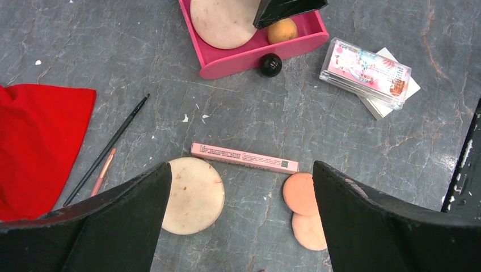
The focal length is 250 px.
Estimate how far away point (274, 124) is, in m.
0.326
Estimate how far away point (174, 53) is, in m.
0.334
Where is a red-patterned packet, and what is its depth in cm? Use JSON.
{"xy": [366, 72], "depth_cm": 32.3}
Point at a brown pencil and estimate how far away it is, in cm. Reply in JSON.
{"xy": [103, 171], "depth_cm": 28.7}
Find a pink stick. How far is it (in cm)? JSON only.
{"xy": [244, 158], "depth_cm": 29.1}
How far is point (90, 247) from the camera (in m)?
0.070
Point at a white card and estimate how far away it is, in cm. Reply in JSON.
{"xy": [381, 109], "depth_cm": 33.0}
